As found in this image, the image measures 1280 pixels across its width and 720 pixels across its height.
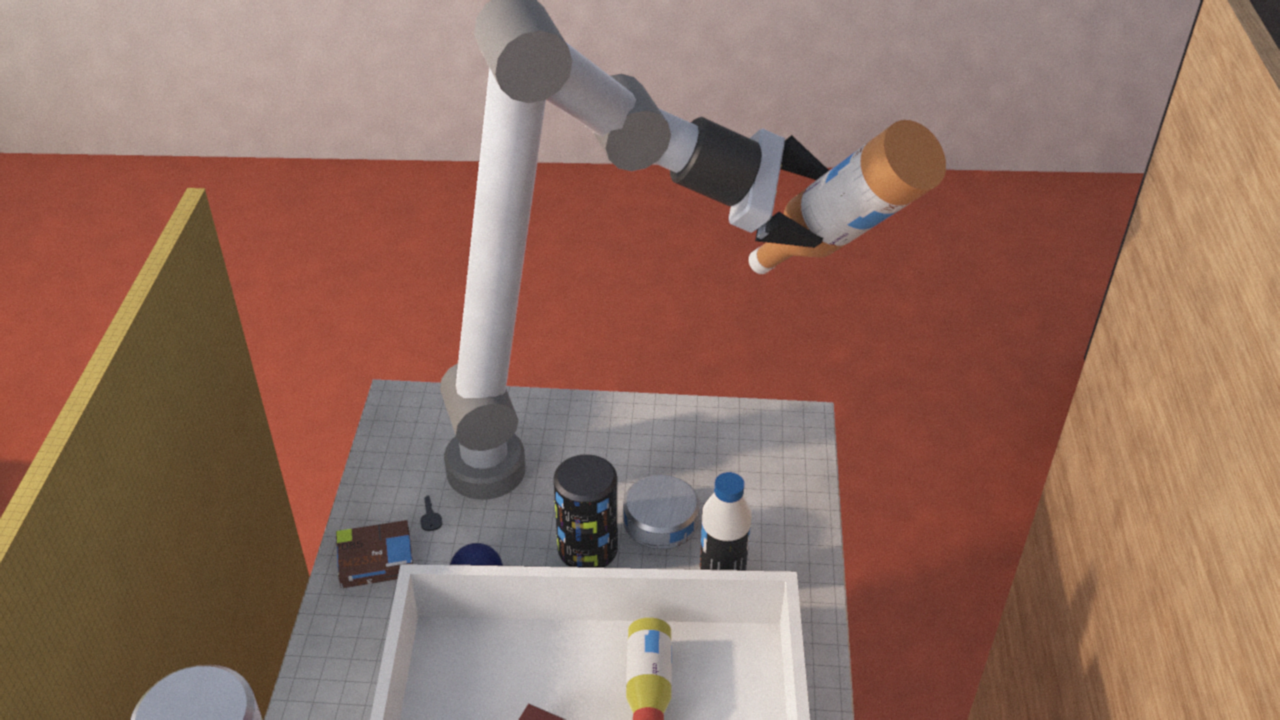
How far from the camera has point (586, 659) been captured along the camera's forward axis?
1298 millimetres

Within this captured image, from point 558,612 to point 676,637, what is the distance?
12.5cm

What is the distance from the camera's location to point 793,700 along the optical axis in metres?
1.20

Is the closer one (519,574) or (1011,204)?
(519,574)

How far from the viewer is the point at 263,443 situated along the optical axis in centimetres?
167.3

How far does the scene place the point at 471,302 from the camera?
1.30 meters

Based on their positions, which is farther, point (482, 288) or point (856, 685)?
point (856, 685)

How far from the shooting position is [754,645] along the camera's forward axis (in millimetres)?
1311

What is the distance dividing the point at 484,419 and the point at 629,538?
0.21 m

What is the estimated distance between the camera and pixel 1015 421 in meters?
2.89

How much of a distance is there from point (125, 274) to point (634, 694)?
97.38 inches

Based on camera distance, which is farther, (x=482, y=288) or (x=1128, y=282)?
(x=1128, y=282)

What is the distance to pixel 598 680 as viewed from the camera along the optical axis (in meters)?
1.28

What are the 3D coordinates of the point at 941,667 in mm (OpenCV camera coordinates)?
(567, 579, 2410)

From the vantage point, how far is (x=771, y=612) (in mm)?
1319

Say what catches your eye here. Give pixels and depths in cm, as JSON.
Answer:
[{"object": "box", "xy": [372, 553], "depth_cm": 137.4}, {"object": "key", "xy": [430, 517], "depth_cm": 143.4}]

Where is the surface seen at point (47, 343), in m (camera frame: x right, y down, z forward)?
(-1.418, -0.039, 3.064)

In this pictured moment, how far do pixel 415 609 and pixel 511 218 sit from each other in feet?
1.37
